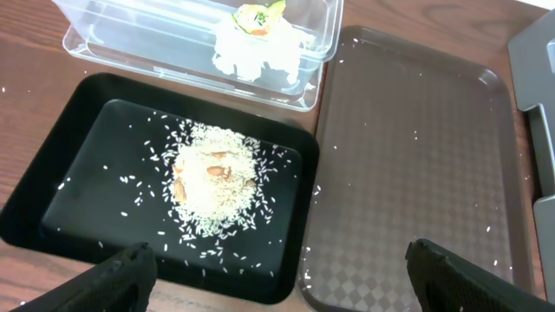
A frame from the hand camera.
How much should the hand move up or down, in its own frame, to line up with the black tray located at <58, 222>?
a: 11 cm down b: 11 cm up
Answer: a
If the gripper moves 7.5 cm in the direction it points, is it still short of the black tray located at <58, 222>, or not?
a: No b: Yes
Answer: b
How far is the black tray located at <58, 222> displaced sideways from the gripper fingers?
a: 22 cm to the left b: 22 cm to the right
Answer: a
